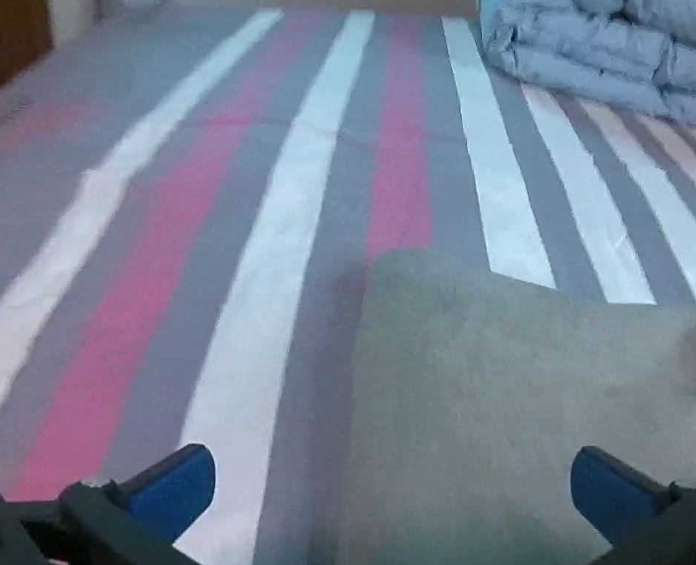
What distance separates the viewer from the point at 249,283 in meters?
0.421

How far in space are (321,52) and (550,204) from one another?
537mm

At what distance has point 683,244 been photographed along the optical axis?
511 millimetres

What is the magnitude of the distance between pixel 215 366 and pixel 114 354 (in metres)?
0.076

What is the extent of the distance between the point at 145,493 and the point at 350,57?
0.874 meters

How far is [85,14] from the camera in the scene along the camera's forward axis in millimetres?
1590

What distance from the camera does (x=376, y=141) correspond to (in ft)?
2.026

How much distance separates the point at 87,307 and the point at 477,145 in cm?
46.9

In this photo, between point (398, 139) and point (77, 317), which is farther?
point (398, 139)

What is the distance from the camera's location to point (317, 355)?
1.189 ft

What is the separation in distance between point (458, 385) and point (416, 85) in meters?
0.581

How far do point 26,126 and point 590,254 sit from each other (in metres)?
0.717

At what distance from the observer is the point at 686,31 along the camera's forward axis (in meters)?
0.752

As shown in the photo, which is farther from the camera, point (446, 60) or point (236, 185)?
point (446, 60)

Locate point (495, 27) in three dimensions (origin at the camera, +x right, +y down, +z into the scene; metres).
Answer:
(0.245, -0.447, 0.853)

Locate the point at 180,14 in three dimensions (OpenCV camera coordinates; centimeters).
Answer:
(-38.9, -61.1, 110.0)

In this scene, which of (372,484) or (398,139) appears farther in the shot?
(398,139)

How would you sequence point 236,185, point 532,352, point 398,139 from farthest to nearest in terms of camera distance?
point 398,139, point 236,185, point 532,352

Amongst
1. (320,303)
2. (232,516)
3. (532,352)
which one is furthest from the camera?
(320,303)

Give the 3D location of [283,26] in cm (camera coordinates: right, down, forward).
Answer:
(-13.9, -51.8, 101.7)

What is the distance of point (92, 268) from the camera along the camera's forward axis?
0.425m

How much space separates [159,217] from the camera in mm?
483

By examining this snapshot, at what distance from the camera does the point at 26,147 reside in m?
0.594
